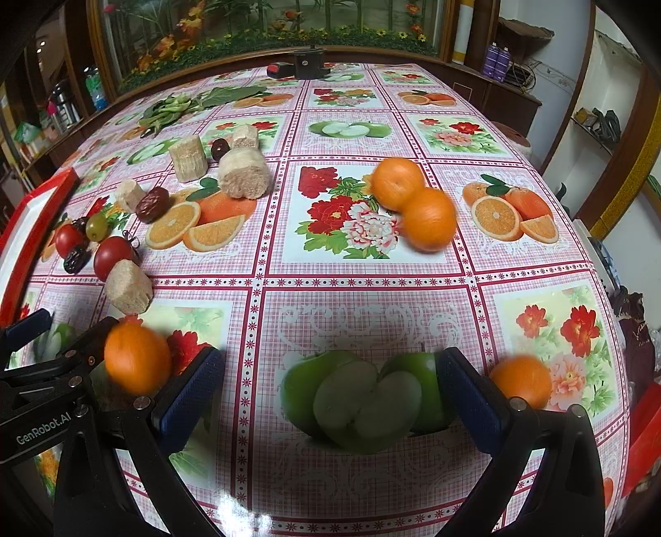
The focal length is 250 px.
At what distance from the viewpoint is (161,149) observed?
228mm

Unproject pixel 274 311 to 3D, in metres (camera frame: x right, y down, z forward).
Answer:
(-0.027, 0.018, 0.125)

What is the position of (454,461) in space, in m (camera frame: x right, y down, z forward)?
(0.056, 0.083, 0.080)

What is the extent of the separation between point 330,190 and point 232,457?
0.173 m

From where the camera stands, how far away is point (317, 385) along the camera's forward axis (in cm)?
10.5

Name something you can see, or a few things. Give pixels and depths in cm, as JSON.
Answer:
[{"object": "small round orange", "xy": [137, 358], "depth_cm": 8.3}]

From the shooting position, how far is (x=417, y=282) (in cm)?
13.2

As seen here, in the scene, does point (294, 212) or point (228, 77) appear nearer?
point (294, 212)

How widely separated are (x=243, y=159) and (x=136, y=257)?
10.0cm

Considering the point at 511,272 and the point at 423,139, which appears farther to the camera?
the point at 423,139

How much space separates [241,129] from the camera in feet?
0.620

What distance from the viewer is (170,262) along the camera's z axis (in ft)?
0.464

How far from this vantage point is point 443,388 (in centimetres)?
9.8

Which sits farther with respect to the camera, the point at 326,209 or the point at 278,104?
the point at 278,104

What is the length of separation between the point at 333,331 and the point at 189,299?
82 mm

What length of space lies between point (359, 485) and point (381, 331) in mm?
74

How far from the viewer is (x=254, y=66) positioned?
0.835m

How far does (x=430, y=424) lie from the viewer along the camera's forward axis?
0.303 ft
